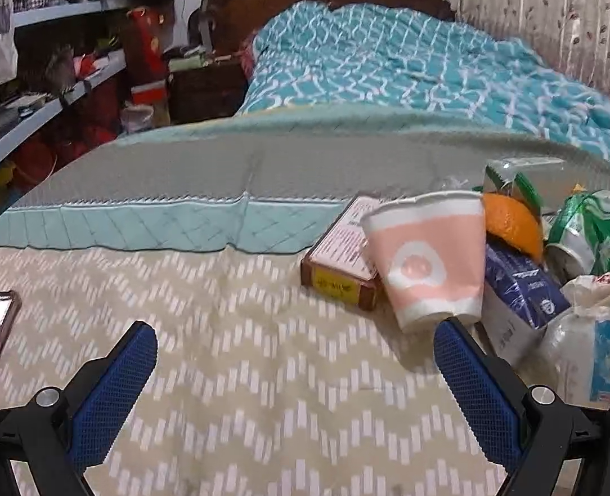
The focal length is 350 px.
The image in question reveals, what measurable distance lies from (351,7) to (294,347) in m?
2.198

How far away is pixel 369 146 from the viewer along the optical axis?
0.498m

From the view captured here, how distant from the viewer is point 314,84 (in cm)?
84.5

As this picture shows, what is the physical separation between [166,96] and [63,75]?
2.622ft

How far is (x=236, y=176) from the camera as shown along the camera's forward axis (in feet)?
1.368

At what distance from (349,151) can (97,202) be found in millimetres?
351

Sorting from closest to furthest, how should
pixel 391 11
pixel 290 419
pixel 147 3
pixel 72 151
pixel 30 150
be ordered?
pixel 290 419, pixel 30 150, pixel 72 151, pixel 147 3, pixel 391 11

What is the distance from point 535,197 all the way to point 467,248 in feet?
0.289

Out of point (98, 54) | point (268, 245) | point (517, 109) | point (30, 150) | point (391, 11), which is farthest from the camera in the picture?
point (391, 11)

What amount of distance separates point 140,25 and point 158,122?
60.8 cm

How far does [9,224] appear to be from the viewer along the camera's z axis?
335 mm

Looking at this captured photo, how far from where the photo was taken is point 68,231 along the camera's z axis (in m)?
0.321

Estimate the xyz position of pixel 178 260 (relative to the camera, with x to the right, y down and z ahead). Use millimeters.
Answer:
(-110, 11, 285)

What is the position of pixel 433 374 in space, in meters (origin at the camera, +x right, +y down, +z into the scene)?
(0.082, 0.082, 0.201)

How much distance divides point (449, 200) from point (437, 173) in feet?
0.765

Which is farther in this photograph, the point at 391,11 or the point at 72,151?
the point at 391,11

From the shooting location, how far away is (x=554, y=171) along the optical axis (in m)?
0.306

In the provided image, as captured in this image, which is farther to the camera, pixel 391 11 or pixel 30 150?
pixel 391 11

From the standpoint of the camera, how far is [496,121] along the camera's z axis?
1.867ft

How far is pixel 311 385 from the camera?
0.193 m

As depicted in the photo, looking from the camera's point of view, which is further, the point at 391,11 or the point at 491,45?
the point at 391,11

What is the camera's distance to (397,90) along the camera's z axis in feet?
2.837

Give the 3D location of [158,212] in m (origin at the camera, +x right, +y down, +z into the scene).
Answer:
(-0.156, -0.037, 0.346)
